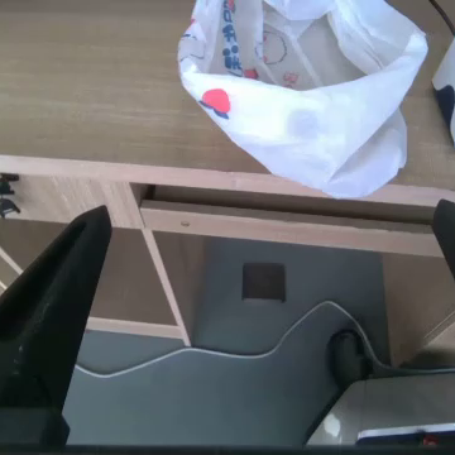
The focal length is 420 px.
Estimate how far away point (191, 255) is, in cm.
93.4
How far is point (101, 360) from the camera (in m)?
1.044
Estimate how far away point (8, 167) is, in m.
0.457
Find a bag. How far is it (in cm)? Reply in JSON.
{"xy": [297, 76], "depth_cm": 51.2}
